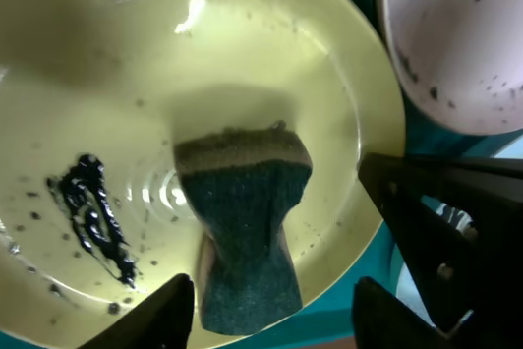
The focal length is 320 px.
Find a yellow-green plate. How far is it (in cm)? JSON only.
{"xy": [46, 88], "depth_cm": 10.6}
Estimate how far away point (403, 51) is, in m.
0.14
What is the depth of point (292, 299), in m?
0.16
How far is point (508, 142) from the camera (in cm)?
18.7
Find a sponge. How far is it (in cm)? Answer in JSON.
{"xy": [248, 226], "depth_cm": 12.4}
